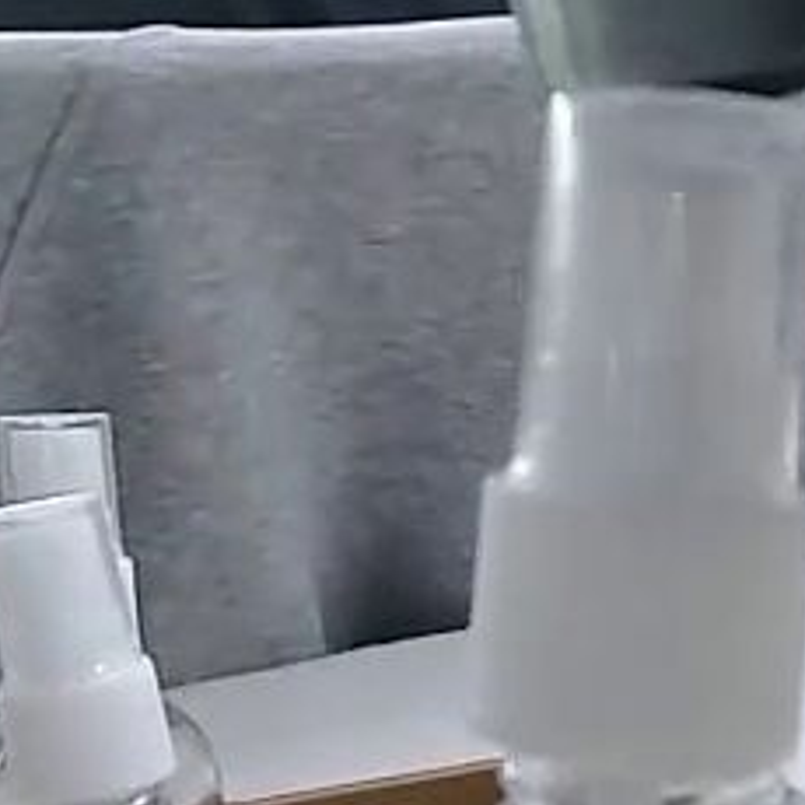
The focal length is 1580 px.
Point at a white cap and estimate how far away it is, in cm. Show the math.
Pixel: (652, 533)
Edges: (626, 777), (687, 94)
Size in pixels = √((687 - 626)² + (777 - 94)²) = 686 px
Real size ≈ 4.2 cm
Distance from the camera = focal length · real size / size in pixels = 1580 · 4.2 / 686 = 9.7 cm
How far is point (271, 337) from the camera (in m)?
0.469
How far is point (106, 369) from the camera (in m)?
0.456
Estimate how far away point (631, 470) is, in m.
0.097
